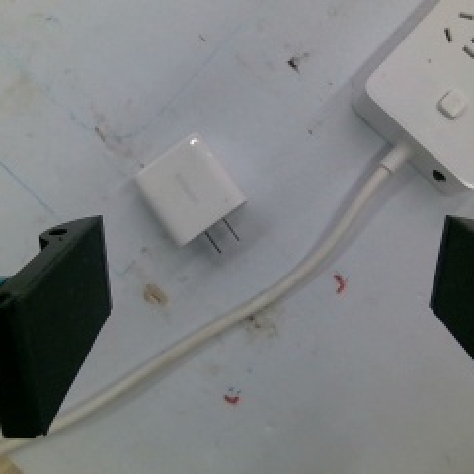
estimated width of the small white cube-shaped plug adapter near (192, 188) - 4.6 cm
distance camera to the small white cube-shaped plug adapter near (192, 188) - 24.4 cm
